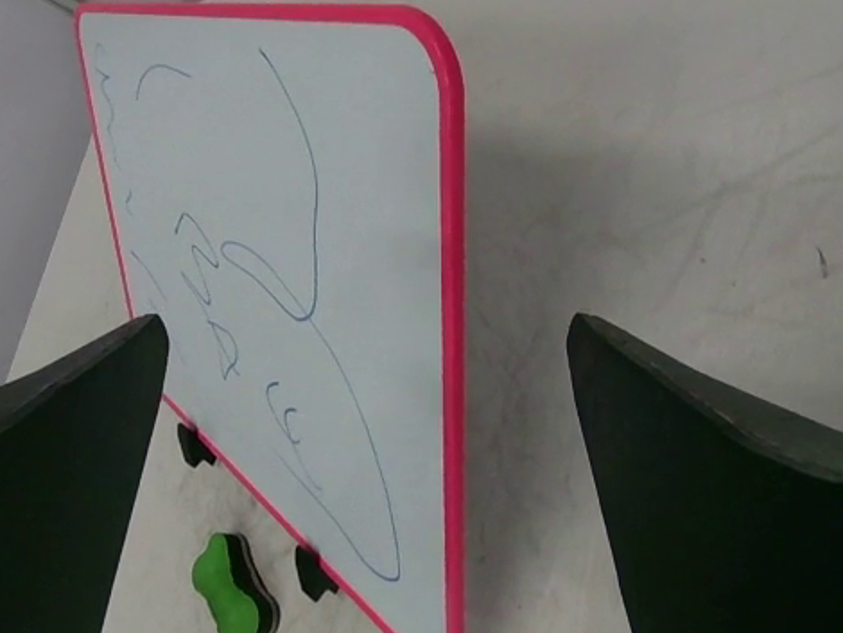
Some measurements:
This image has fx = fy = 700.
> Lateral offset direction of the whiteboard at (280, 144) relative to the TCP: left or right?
left
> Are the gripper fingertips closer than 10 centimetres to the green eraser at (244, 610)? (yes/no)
no
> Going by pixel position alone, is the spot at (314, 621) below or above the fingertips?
below
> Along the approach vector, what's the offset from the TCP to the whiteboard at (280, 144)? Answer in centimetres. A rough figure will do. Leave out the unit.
13
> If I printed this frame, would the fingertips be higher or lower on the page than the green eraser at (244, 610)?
higher
